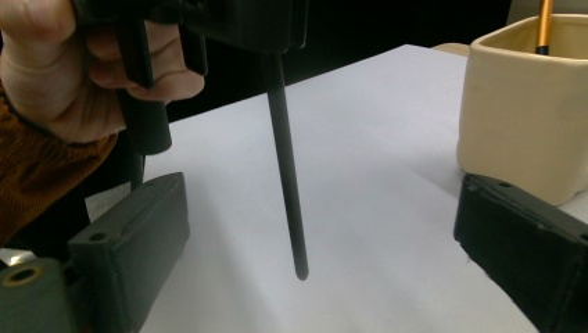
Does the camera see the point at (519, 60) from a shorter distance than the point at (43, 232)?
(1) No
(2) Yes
2
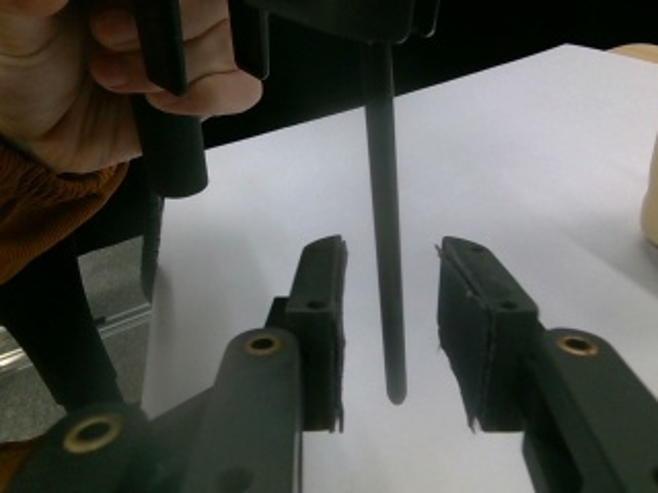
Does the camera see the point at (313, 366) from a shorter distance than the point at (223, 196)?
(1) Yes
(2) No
1
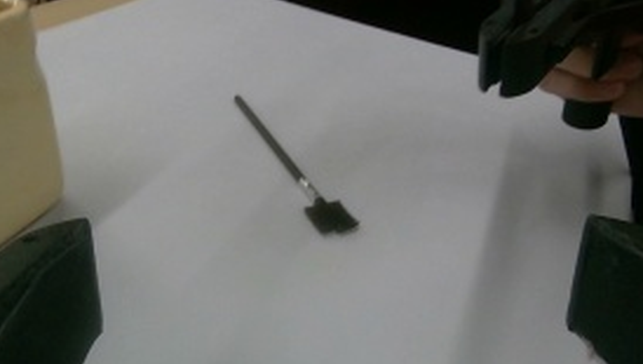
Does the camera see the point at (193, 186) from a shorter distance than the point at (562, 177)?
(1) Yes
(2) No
1
